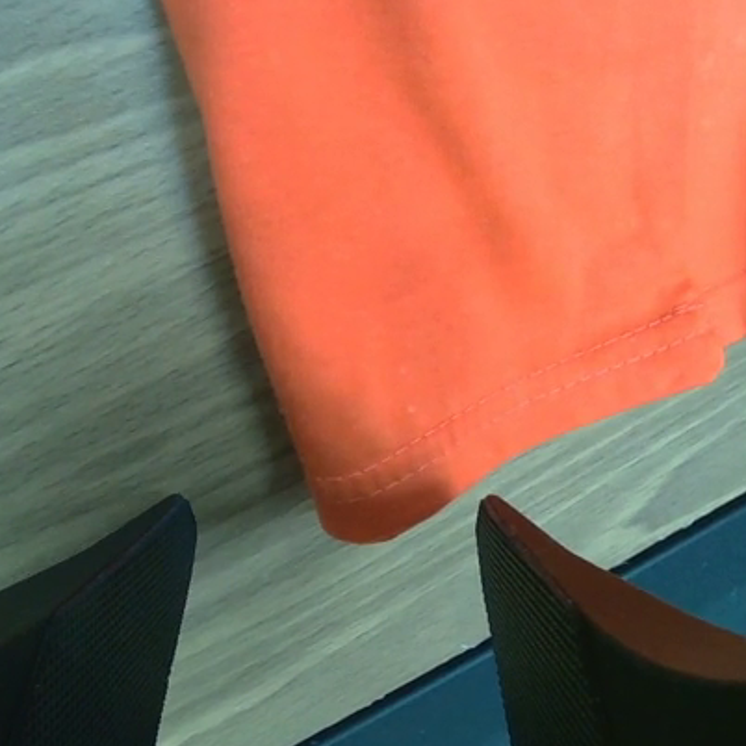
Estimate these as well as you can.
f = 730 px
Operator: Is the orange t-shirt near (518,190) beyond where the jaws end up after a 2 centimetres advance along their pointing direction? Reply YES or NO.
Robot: YES
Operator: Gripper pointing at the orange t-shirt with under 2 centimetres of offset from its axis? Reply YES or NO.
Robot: NO
